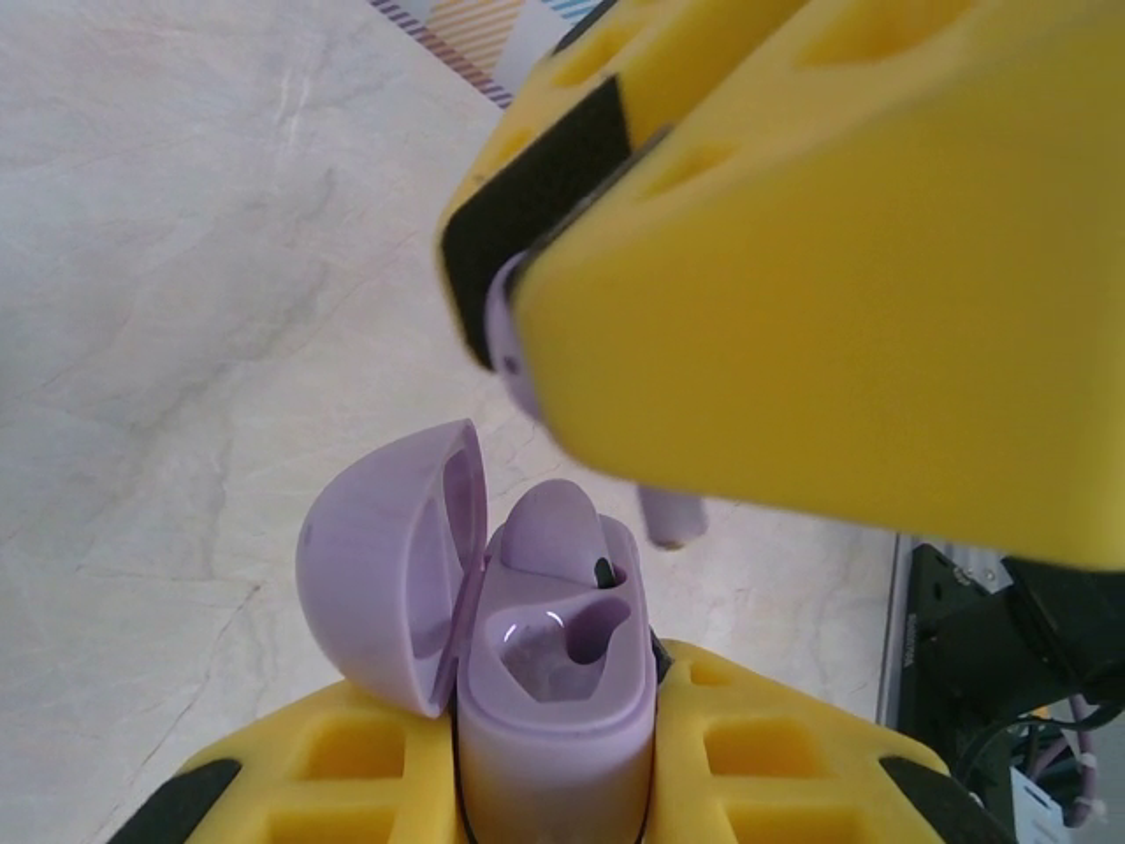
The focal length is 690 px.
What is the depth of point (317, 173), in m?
0.439
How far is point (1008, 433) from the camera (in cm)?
3.9
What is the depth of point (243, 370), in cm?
31.9
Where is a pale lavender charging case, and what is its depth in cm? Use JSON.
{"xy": [412, 607], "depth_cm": 6.4}
